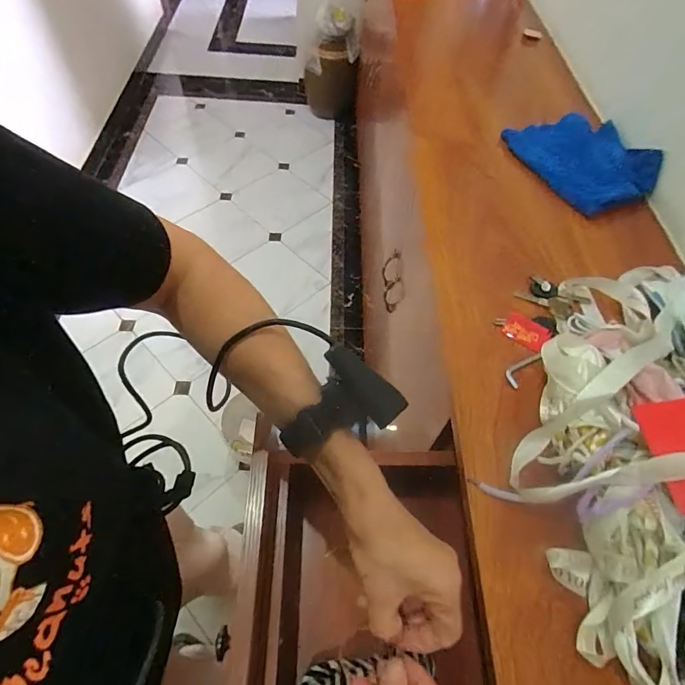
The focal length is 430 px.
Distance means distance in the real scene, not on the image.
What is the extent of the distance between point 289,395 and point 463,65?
151.2 cm

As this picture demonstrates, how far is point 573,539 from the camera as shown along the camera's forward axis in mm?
366

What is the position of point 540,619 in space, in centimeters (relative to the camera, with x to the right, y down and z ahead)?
(15.9, 22.3, 34.8)

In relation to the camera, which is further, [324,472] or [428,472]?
[428,472]

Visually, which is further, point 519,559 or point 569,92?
point 569,92

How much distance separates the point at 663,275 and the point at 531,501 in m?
0.374

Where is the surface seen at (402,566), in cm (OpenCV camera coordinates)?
(4.1, 15.3, 29.5)

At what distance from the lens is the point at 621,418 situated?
372 millimetres

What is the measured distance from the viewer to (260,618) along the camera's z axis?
0.408 metres

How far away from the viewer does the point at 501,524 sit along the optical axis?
38.6 centimetres

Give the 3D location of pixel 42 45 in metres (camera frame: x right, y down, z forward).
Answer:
(-1.485, -1.470, 2.148)

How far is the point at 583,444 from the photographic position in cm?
38.5

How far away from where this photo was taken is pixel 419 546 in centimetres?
30.0

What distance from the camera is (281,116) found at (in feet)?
8.145

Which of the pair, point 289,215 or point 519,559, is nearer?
point 519,559

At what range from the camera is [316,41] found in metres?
2.336

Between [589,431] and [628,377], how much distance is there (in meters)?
0.058

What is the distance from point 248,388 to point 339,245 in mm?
1637

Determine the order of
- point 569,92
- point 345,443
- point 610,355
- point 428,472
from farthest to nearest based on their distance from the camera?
1. point 569,92
2. point 428,472
3. point 610,355
4. point 345,443

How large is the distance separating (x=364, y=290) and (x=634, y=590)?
1.497 m

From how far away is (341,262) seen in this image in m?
1.861

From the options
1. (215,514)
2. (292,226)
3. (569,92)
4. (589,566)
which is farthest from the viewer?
(292,226)

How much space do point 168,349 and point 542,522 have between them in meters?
1.323
